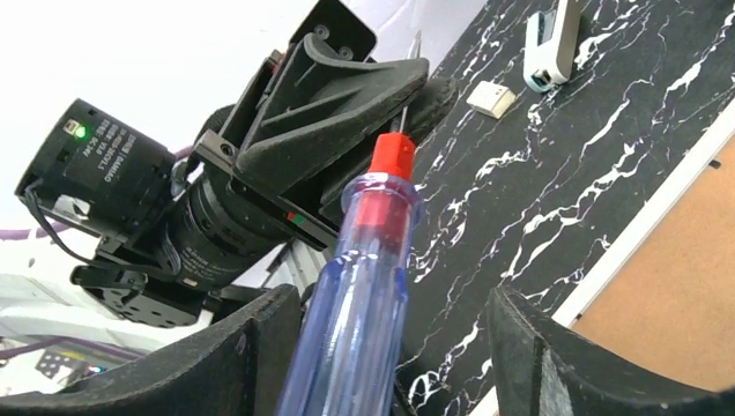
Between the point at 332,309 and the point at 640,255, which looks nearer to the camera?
the point at 332,309

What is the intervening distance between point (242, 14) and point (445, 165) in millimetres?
318

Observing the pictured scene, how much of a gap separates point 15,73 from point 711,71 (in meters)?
0.695

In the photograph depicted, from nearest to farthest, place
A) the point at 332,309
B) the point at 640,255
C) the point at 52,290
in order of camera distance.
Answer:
1. the point at 332,309
2. the point at 640,255
3. the point at 52,290

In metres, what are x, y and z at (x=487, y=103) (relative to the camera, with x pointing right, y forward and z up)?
(0.130, 0.539, 0.113)

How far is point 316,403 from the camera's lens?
0.325ft

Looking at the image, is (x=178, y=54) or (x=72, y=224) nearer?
(x=72, y=224)

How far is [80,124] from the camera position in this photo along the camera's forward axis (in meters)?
0.249

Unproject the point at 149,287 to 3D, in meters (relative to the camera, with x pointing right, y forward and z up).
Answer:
(-0.130, 0.311, -0.048)

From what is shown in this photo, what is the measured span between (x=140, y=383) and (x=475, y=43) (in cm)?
65.6

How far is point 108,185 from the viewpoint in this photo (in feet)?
0.833

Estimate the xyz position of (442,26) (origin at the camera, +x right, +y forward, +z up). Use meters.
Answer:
(0.107, 0.714, 0.257)

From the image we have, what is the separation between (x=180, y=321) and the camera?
34.1cm

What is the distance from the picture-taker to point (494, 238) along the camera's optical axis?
0.443m

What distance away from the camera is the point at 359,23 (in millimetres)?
301

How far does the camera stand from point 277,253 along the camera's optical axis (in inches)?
30.51

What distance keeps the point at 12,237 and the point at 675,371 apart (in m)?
0.436

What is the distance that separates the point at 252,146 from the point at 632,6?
1.392ft

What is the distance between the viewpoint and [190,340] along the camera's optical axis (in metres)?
0.103

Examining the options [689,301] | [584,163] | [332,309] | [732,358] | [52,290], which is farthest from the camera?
[584,163]

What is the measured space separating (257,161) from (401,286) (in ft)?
0.309

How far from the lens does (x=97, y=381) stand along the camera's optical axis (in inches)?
3.18

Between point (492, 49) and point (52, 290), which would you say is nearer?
point (52, 290)
